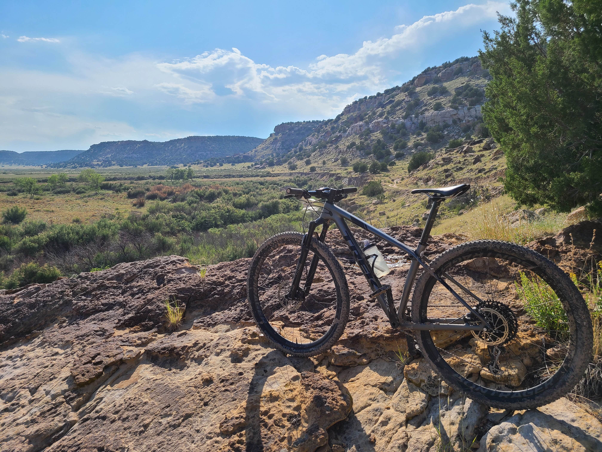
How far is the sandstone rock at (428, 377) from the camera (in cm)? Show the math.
Opposite edges: (413, 359), (448, 395)
True size ≈ 37.2 cm
Size in the image = √((448 - 413)² + (395 - 359)²) = 50 px
Focal length ≈ 320 px
Depth = focal length · true size / size in the image = 320 · 37.2 / 50 = 238.1 cm
